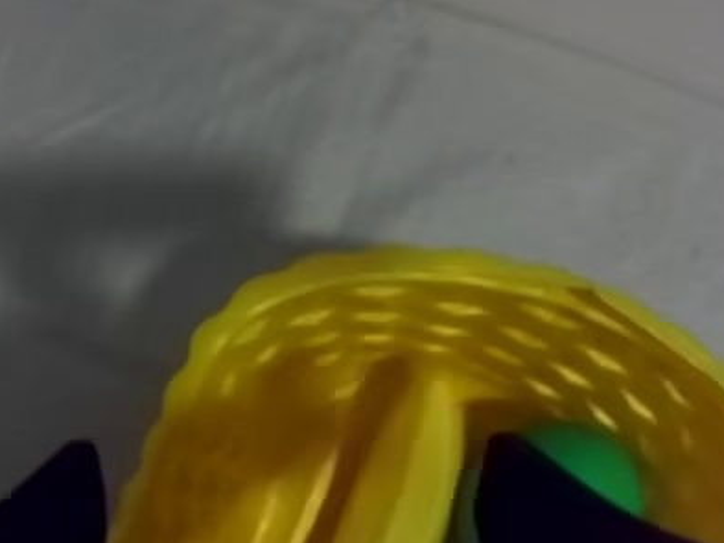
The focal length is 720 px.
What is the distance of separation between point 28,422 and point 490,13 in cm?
29.8

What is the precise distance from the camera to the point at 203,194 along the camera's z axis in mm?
312

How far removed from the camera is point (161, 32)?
0.329 m

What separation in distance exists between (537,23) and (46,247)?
0.265 m

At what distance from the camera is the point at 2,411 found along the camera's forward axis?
0.281 meters

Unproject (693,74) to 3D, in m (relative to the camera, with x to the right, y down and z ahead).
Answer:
(0.182, -0.104, 0.345)

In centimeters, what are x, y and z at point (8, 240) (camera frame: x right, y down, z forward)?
(-16.1, -1.4, 29.8)

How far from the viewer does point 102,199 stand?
30.7cm

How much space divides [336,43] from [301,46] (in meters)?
0.017

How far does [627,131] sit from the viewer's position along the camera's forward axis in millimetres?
343

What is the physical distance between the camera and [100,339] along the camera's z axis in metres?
0.292

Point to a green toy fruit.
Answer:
[586,472]

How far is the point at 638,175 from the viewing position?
33.8 centimetres

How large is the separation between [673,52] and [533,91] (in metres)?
0.083

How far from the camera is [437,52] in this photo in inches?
13.48

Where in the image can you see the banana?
[395,464]

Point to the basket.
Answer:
[266, 370]
